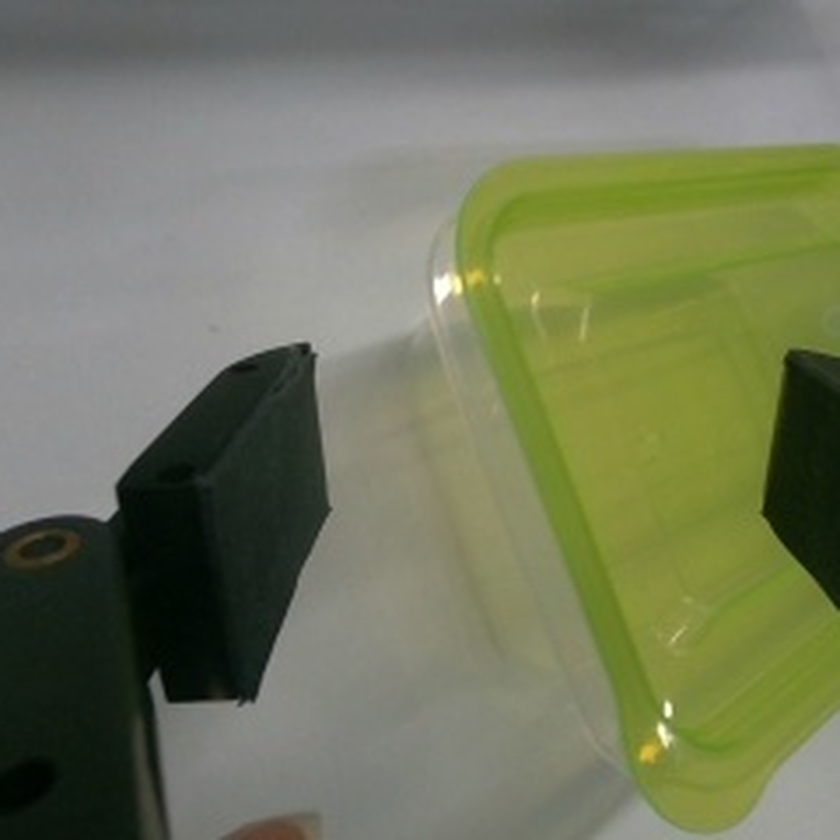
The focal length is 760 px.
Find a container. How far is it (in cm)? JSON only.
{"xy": [628, 470], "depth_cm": 19.2}
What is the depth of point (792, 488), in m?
0.108
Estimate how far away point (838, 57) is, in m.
0.328
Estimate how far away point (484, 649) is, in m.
0.158
